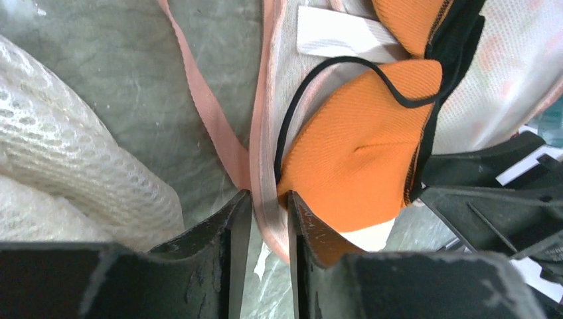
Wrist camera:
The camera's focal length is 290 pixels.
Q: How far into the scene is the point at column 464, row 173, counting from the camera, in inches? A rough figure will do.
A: About 11in.
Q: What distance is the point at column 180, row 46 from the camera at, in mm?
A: About 126mm.
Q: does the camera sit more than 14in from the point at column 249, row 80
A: No.
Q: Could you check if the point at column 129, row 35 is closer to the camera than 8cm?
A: No.
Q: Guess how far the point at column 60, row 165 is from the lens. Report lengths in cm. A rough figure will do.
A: About 9cm.
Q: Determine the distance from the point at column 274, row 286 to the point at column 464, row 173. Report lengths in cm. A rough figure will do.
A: About 21cm.
